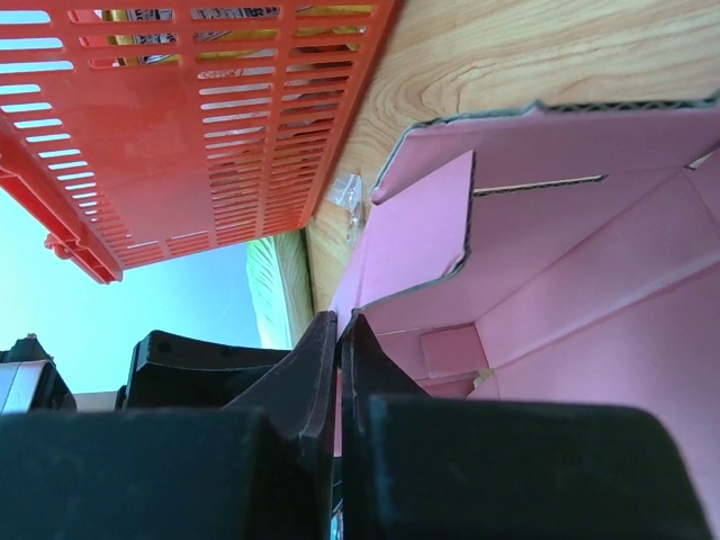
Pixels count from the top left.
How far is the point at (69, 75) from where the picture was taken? about 224 millimetres
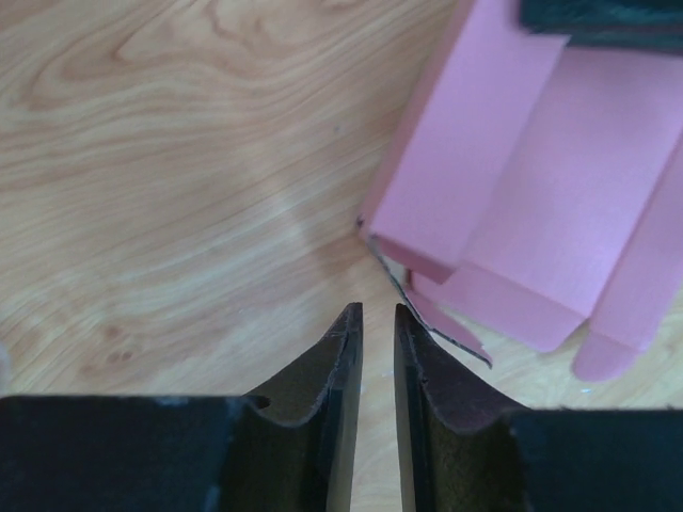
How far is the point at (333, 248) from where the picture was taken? about 192 millimetres
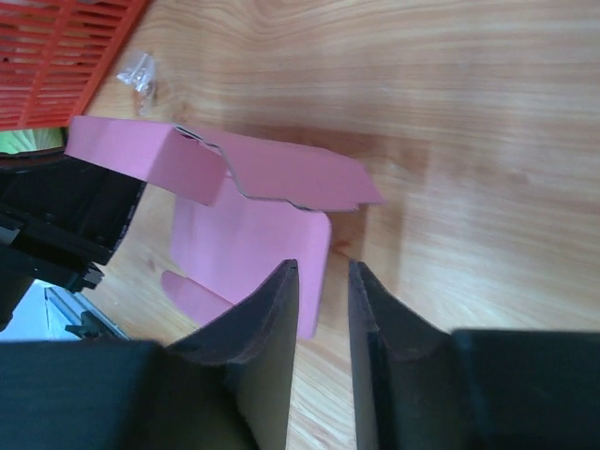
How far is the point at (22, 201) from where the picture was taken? about 215 millimetres
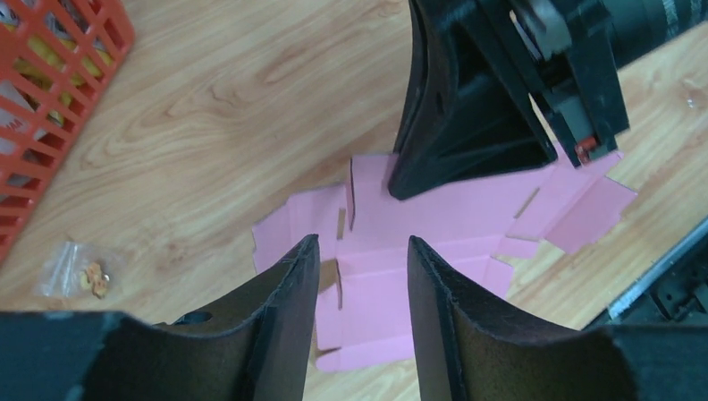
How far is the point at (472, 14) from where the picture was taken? about 96 millimetres
